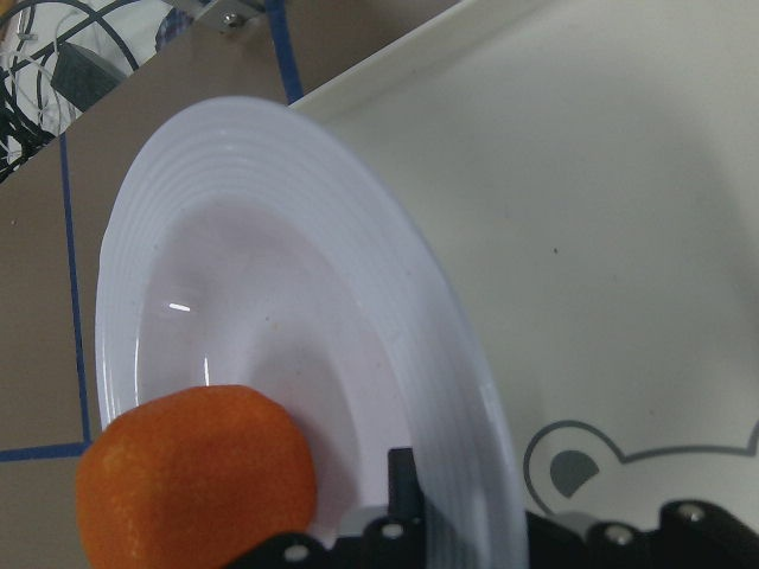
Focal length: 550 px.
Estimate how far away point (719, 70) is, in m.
0.161
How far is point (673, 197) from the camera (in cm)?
16.7
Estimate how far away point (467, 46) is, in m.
0.209
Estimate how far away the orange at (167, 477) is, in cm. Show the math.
Physical size ≈ 7.5 cm
Edges: (76, 477), (314, 477)
Size in pixels = 314 − 76 = 238 px
Distance from the camera = focal length × physical size / size in pixels = 550 × 7.5 / 238 = 17.3 cm
